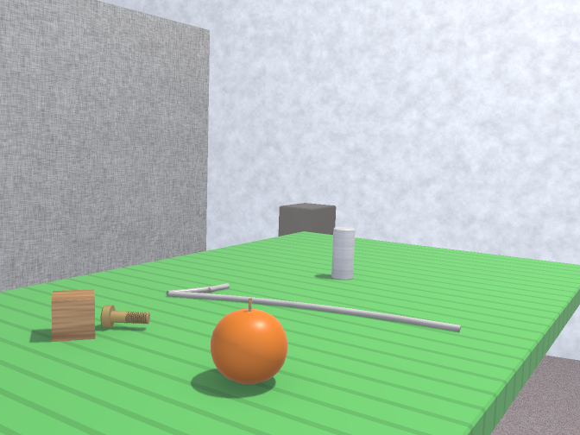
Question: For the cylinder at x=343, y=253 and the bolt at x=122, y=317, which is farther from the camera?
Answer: The cylinder

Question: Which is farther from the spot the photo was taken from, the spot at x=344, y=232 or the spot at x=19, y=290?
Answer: The spot at x=344, y=232

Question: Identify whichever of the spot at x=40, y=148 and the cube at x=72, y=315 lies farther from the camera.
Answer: The spot at x=40, y=148

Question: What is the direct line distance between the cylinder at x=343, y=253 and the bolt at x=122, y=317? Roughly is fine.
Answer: ~36 cm

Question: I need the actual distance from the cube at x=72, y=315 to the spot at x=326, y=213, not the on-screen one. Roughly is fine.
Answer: ~157 cm

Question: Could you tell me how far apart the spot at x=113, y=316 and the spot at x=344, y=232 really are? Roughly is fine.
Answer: ~37 cm

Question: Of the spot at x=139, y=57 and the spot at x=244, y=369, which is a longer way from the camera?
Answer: The spot at x=139, y=57

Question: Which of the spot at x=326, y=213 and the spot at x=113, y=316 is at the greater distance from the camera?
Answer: The spot at x=326, y=213

